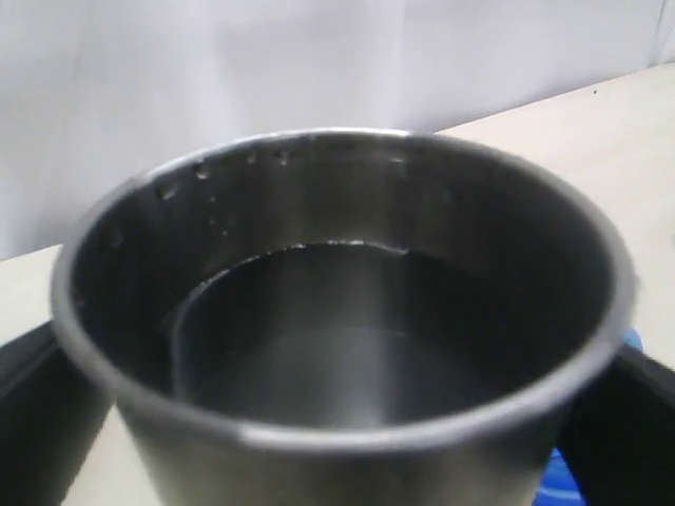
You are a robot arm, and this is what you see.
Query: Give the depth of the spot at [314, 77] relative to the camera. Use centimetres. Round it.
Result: About 44 cm
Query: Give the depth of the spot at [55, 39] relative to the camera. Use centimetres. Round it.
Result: About 32 cm
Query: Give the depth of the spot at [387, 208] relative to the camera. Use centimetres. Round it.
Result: About 13 cm
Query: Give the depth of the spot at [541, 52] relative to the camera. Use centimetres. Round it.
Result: About 60 cm
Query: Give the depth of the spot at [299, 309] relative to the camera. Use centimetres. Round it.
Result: About 14 cm
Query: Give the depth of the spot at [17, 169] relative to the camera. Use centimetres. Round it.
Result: About 34 cm
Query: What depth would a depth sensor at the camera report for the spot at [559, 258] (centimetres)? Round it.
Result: About 10 cm
